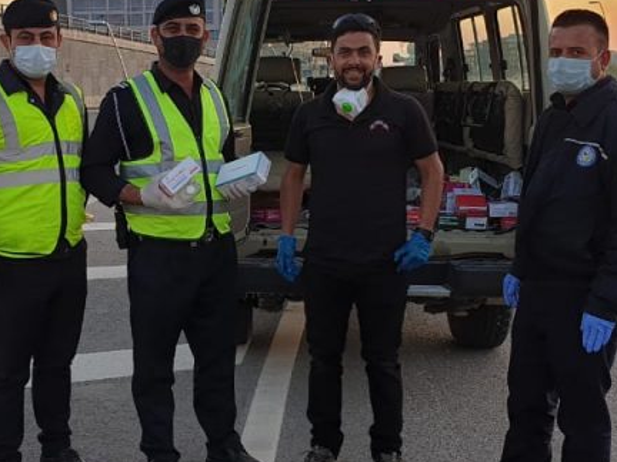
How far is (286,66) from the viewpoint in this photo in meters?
8.24

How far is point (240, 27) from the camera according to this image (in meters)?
5.73

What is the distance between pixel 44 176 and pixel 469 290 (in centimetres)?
224

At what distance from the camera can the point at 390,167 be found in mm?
4109

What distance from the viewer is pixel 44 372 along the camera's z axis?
406 cm

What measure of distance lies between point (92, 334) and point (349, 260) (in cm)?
287

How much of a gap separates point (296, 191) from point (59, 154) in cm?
104

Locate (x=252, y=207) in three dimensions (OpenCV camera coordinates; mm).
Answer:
(-323, -134, 5740)

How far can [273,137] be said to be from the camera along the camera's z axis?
301 inches

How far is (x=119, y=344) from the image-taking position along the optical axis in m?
6.22

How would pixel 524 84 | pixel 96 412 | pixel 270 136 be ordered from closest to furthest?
pixel 96 412
pixel 524 84
pixel 270 136

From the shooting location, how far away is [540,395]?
3969 millimetres

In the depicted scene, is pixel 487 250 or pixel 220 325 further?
pixel 487 250

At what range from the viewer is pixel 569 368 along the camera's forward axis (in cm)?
379

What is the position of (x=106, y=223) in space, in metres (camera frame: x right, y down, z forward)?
(-2.23, -0.09, 11.03)

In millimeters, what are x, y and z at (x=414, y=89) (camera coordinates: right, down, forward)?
(784, -1064, 7717)

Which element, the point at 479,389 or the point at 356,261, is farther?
the point at 479,389

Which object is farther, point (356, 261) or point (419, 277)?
point (419, 277)

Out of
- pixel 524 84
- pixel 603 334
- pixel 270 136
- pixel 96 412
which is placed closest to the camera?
pixel 603 334

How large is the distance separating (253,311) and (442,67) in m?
2.50

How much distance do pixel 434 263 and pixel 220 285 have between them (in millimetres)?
1347

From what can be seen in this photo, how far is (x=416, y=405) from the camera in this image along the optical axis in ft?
17.2

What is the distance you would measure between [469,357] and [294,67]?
320 centimetres
